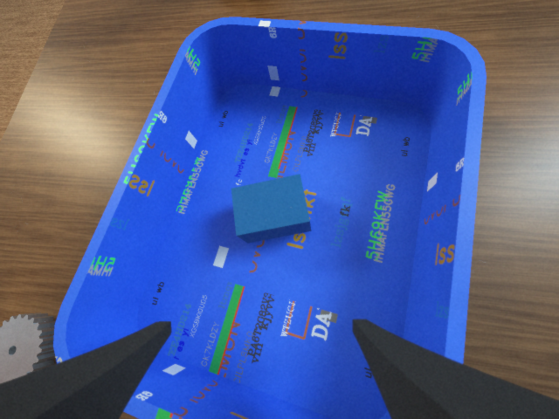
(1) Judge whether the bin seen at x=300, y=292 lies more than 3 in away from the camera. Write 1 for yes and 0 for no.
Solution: 1
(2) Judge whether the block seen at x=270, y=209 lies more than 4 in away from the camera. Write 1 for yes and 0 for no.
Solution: 1
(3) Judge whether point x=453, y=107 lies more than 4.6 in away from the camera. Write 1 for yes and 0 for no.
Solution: 1
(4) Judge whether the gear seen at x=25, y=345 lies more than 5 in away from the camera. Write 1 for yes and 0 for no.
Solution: 1
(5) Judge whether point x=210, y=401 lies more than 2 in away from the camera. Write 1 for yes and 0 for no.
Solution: 1
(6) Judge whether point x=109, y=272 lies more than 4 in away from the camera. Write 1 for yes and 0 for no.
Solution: 1
